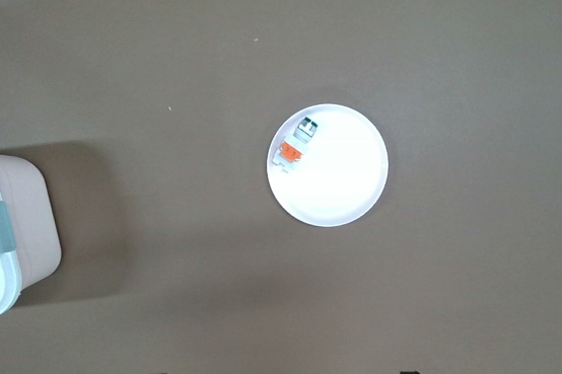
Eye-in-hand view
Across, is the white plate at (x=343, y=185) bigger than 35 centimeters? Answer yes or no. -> No.
